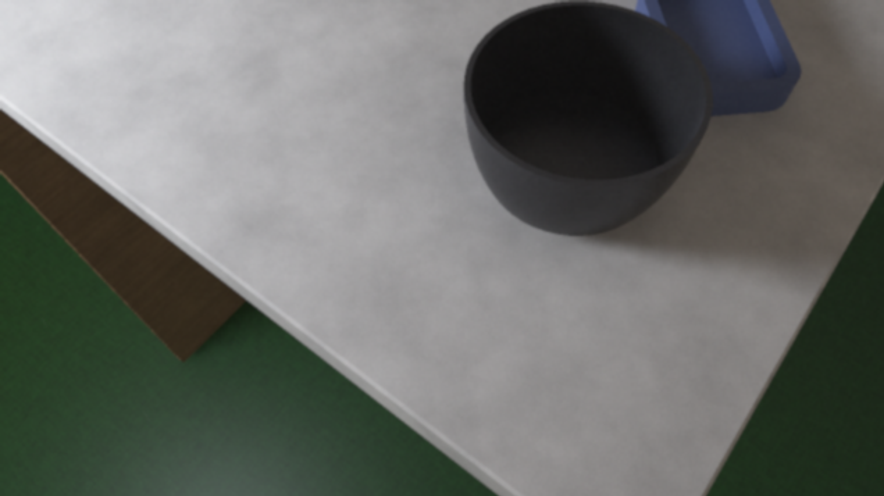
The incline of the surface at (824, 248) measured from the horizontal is 0 deg.
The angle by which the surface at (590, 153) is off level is 0 deg.
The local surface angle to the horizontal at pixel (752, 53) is 0 deg.
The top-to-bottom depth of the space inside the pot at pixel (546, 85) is 6.3 centimeters.
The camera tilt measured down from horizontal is 60 deg.
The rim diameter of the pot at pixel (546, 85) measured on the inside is 12.6 centimeters.
